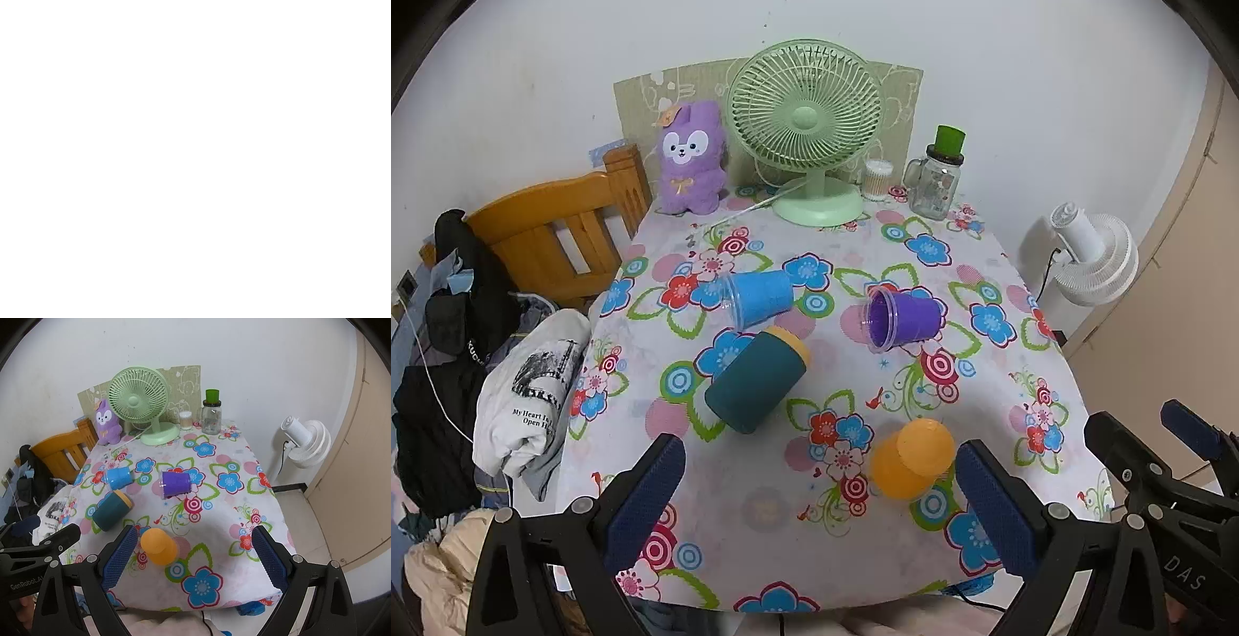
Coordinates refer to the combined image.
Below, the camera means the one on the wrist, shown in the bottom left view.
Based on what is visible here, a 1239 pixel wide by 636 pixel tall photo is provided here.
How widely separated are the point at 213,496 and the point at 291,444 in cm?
58.0

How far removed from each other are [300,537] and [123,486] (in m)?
1.366

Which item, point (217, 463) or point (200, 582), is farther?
point (217, 463)

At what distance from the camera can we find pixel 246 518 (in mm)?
370

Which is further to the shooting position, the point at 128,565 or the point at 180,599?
the point at 128,565

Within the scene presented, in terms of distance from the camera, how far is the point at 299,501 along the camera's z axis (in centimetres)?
123.4

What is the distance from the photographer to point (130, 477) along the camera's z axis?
44.0 centimetres

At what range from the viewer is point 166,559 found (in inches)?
11.00

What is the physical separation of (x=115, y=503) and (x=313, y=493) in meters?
1.563

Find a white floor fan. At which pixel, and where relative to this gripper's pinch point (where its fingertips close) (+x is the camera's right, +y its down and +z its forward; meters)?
(305, 443), offset (0.574, -0.254, 0.469)

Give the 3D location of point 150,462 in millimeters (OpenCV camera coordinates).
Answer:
(-157, -82, 530)

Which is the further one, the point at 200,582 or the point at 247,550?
the point at 247,550

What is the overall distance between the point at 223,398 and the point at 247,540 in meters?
0.635

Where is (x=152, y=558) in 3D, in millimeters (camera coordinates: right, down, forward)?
(-85, 146, 268)

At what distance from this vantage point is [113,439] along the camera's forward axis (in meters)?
0.622

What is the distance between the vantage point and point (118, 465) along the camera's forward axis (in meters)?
0.536

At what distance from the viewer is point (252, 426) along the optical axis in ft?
2.504

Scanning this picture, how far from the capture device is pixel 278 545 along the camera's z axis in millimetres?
81
